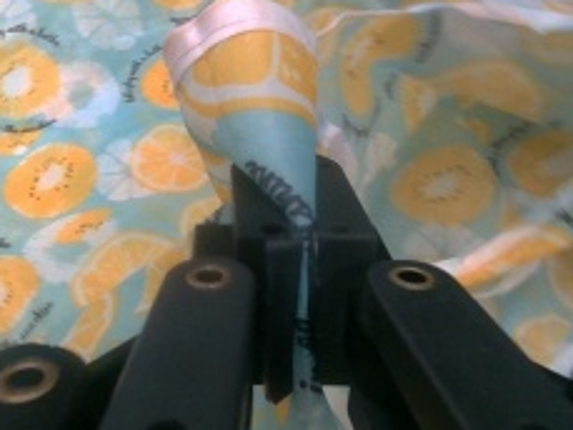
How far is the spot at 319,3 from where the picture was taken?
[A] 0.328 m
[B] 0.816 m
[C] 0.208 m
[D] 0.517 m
[A] 0.328 m
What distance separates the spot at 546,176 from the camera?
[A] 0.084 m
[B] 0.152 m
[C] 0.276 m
[C] 0.276 m
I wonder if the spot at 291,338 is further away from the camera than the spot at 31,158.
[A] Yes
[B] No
[B] No
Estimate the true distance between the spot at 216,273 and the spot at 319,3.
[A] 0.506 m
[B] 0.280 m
[B] 0.280 m
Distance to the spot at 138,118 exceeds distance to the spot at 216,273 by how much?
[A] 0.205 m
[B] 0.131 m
[A] 0.205 m
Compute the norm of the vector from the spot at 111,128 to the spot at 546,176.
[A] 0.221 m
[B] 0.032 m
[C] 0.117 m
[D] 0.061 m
[A] 0.221 m
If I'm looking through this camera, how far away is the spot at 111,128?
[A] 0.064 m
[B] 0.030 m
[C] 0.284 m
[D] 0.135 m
[C] 0.284 m
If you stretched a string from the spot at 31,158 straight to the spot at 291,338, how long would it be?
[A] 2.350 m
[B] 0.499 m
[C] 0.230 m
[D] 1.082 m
[C] 0.230 m
